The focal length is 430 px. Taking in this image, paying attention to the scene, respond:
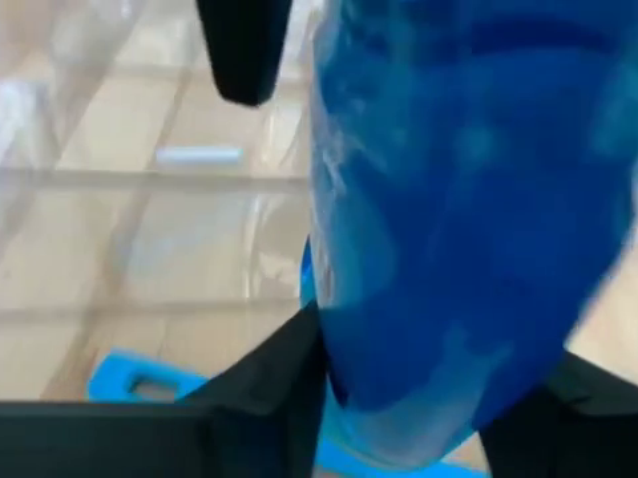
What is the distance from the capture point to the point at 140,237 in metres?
0.21

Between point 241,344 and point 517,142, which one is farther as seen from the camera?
point 241,344

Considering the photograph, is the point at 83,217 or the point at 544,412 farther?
the point at 83,217

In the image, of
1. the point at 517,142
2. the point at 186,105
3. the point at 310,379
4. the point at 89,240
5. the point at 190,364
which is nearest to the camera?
the point at 517,142

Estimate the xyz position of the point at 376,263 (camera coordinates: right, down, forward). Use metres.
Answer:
(0.009, 0.004, 0.063)

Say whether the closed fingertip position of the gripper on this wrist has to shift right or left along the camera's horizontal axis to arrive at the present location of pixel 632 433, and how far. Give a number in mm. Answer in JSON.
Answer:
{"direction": "right", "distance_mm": 17}

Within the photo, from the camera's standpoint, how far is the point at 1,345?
0.17 metres

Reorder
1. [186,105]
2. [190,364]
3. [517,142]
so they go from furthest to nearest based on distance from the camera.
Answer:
1. [186,105]
2. [190,364]
3. [517,142]

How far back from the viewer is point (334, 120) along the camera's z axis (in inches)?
2.47

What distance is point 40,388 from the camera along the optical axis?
0.527 ft

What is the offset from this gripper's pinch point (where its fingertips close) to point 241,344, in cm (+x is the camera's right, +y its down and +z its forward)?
(-5.0, 2.6, 7.5)

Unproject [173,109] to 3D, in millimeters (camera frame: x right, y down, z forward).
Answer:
(-88, -79, 265)

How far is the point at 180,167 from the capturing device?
23.8 centimetres

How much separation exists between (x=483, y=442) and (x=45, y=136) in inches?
9.90

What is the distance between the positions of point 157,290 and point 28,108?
0.14 meters

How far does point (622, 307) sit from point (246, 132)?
243 mm

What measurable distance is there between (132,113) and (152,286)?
0.392 ft

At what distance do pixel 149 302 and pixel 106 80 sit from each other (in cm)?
16.0

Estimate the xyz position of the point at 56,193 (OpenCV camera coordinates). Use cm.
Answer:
(-12.6, -2.2, 21.3)

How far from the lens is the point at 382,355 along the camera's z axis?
0.221 feet

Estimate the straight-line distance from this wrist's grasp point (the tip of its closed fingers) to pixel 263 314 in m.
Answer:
0.10

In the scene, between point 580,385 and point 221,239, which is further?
point 221,239

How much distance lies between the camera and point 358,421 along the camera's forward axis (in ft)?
0.28

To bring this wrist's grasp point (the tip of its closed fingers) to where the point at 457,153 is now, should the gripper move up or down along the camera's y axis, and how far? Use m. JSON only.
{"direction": "up", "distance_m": 0.030}

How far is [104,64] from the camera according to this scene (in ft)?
0.92

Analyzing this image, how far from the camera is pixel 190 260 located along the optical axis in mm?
204
